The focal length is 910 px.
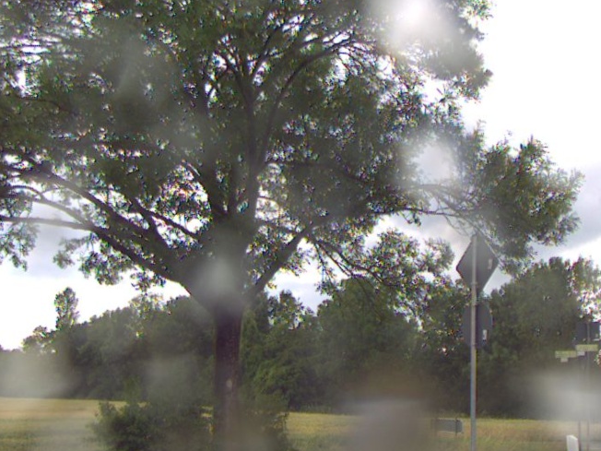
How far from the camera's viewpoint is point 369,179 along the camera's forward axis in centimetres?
1754

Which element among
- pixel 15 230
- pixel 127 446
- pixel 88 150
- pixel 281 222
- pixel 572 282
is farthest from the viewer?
pixel 572 282

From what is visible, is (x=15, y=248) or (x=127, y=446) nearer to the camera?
(x=127, y=446)

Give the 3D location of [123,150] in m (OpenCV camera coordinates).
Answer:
(-2.97, -1.18, 15.28)

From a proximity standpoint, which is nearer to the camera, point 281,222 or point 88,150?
point 88,150

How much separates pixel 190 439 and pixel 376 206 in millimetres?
6921

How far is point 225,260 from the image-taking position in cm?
1687

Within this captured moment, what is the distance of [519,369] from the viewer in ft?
209

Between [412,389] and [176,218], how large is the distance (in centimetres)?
6431

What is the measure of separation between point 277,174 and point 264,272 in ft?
6.59

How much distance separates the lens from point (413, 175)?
18513mm

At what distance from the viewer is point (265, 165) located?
2088cm

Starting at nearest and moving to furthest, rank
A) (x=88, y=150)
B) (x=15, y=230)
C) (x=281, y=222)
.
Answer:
1. (x=88, y=150)
2. (x=281, y=222)
3. (x=15, y=230)

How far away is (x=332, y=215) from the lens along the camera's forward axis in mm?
18945

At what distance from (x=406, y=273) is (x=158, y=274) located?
8806mm

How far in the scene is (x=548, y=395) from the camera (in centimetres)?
6388

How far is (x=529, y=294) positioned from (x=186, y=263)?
5123cm

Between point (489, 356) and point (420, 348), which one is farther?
point (420, 348)

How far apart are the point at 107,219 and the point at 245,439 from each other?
5.10 metres

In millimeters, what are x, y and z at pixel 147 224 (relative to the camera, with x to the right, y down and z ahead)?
(-2905, -5, 17197)

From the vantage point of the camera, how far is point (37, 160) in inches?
782

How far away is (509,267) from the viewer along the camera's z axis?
19.9 meters

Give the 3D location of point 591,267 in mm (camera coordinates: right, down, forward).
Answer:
(20533, 2983, 65552)
